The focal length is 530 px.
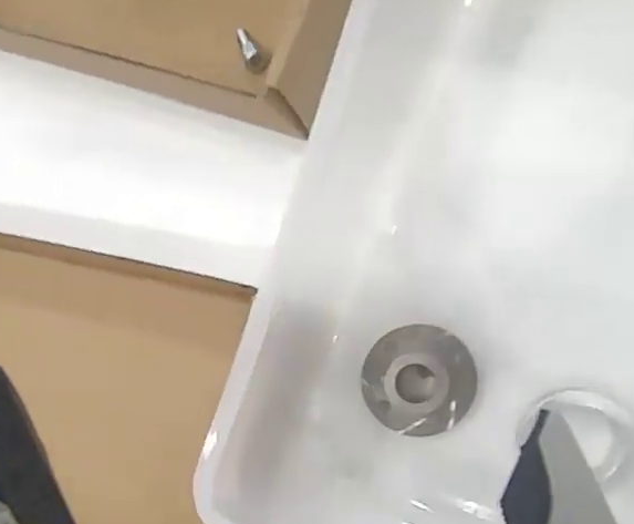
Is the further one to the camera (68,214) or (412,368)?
(68,214)

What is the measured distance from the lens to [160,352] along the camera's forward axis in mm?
304

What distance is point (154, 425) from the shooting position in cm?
29.9

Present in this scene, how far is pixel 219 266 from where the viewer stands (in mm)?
299

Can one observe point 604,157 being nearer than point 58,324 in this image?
Yes

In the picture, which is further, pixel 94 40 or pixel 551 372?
pixel 94 40

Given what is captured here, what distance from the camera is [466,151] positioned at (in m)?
0.282

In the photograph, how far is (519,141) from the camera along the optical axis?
0.278 meters

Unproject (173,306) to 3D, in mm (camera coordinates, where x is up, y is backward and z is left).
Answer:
(-24, -305, 83)

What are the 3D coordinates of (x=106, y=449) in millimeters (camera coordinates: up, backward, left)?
(-114, -304, 131)

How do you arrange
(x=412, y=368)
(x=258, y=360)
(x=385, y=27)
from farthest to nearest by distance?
(x=385, y=27)
(x=412, y=368)
(x=258, y=360)

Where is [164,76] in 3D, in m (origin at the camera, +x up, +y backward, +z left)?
(0.084, -0.258, 0.070)

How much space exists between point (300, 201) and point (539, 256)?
0.121 meters

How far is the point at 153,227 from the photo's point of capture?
0.312 meters

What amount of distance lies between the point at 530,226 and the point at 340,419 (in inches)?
5.10

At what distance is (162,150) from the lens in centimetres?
31.8

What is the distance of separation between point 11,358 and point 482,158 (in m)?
0.304

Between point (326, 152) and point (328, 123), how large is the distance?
1.3 centimetres

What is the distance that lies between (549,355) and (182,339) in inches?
7.52

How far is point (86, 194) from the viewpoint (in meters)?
0.325

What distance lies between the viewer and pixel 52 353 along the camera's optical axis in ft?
1.049

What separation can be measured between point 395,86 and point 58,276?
222 millimetres

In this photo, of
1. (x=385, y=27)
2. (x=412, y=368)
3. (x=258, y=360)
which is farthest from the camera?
(x=385, y=27)
